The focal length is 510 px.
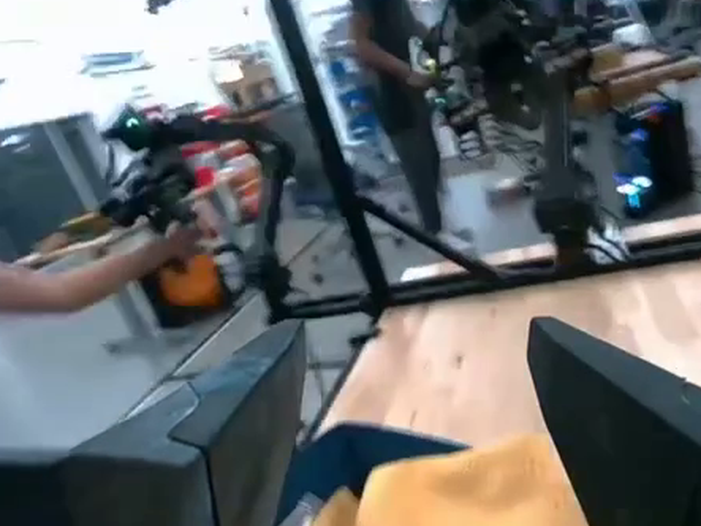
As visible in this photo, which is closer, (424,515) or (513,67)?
(424,515)

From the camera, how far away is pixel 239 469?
0.221ft

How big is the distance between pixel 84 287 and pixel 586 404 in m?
1.103

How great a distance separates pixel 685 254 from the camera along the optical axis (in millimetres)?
800

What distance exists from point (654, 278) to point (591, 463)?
0.825 meters

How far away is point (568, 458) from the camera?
8.8cm

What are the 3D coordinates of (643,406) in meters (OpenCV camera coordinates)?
(0.040, 0.020, 0.068)

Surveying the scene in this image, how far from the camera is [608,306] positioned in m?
0.759

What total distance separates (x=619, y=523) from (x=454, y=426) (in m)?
0.588

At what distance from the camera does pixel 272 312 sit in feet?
3.791

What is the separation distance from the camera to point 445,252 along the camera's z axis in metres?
0.965

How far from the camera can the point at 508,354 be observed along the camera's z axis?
2.427ft

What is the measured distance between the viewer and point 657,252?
828 millimetres

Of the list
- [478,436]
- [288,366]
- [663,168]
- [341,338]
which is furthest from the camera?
[663,168]

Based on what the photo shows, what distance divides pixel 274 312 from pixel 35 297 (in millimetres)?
465

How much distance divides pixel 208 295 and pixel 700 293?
3.622m

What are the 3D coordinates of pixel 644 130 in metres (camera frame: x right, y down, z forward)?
(1.719, -0.771, 2.899)

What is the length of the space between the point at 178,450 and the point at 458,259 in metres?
0.937

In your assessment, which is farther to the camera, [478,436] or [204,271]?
[204,271]

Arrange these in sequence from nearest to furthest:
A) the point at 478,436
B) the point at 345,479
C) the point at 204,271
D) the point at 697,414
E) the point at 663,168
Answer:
1. the point at 697,414
2. the point at 345,479
3. the point at 478,436
4. the point at 663,168
5. the point at 204,271

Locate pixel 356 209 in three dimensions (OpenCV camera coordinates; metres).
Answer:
(0.014, -0.102, 0.991)

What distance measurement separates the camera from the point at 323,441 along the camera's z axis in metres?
0.473

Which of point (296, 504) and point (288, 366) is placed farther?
point (296, 504)
